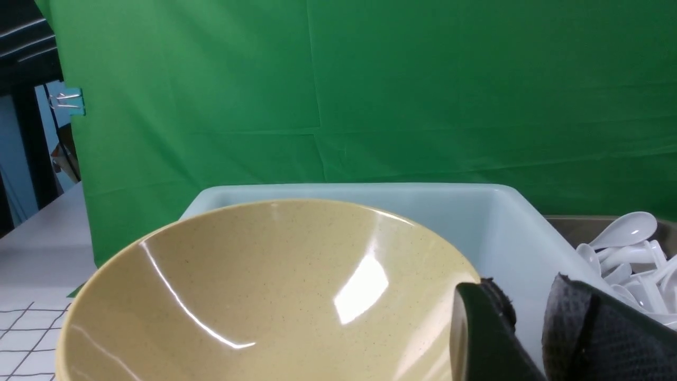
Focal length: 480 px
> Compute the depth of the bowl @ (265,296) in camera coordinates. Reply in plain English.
34.0 cm.
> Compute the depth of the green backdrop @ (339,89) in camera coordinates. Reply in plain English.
61.2 cm.
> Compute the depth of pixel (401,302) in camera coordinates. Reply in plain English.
32.1 cm.
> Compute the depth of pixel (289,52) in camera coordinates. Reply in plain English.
59.6 cm.
